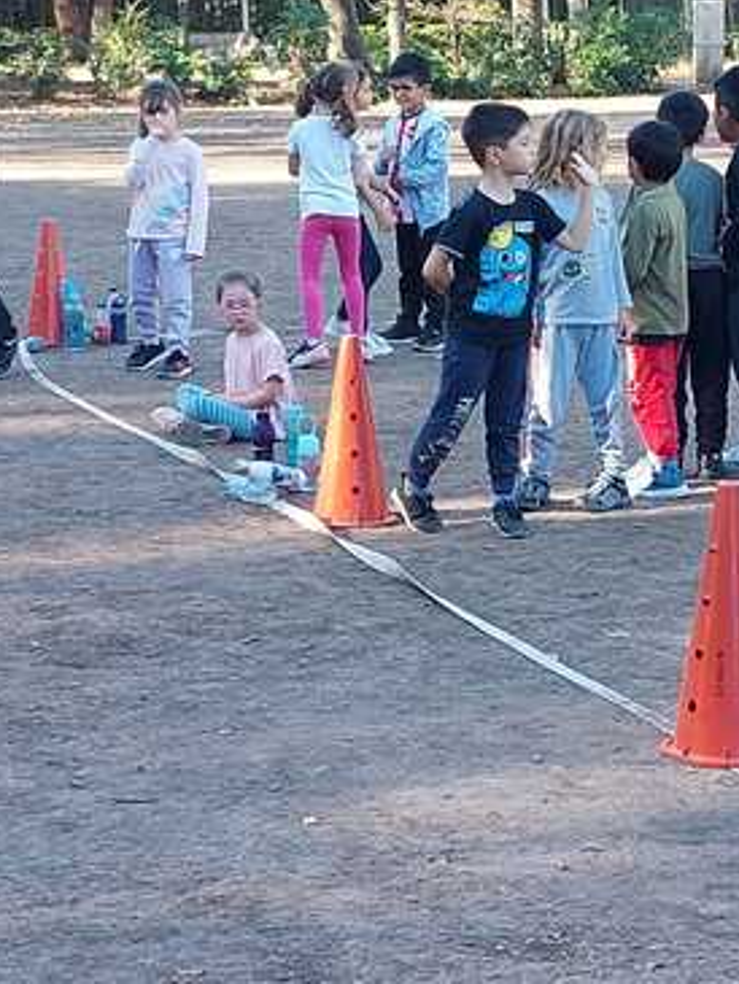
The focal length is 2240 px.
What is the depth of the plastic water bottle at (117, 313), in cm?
1418.0
